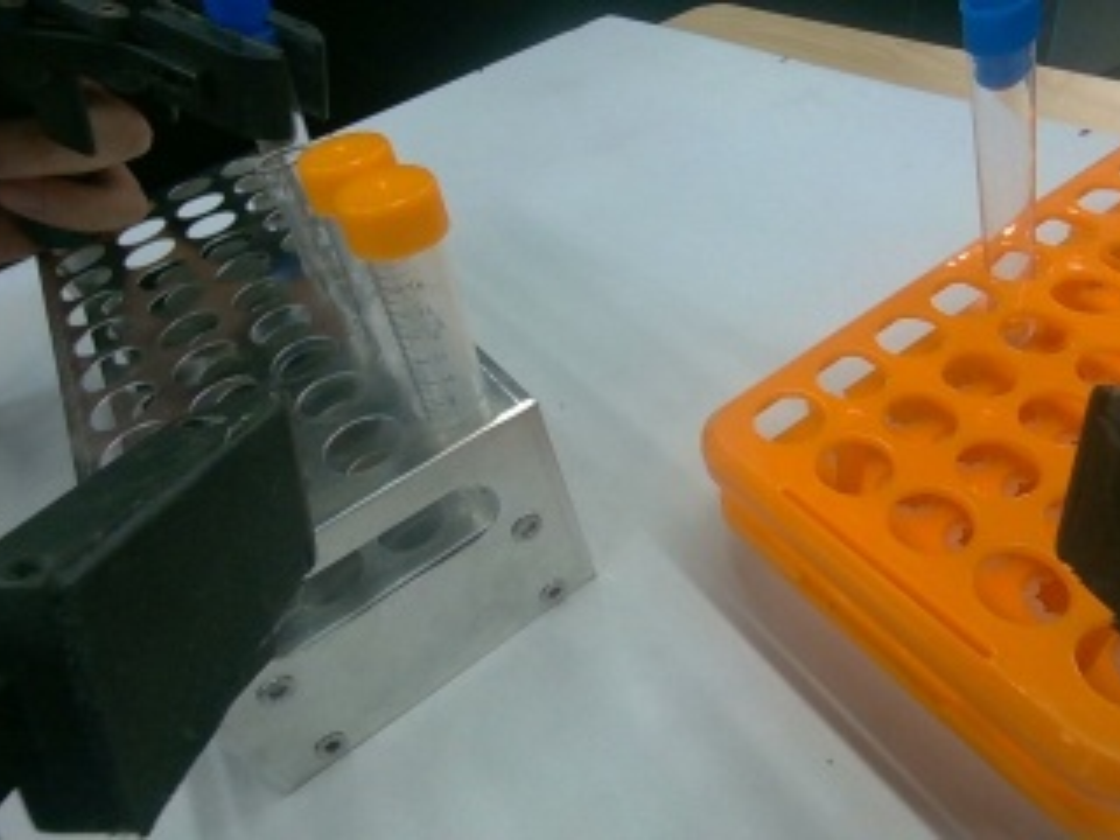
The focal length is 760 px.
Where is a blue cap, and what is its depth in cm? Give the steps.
Position in the image: (1009, 36)
Edges: (964, 43), (1034, 43)
Apparent span = 1034 - 964 = 70 px
Actual span ≈ 1.5 cm
Depth = focal length × actual span / apparent span = 760 × 1.5 / 70 = 16.3 cm
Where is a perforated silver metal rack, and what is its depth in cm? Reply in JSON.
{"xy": [194, 320], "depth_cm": 23.7}
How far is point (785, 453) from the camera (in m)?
0.187
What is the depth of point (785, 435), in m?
0.196
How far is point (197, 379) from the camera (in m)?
0.211
